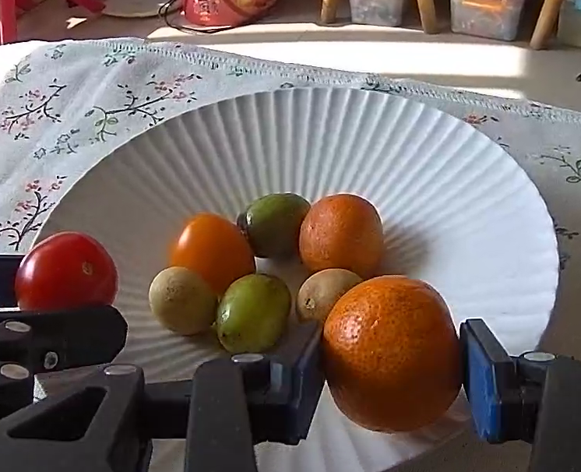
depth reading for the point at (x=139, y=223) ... 260mm.
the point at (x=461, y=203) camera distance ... 236mm.
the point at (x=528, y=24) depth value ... 1043mm.
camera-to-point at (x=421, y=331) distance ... 122mm.
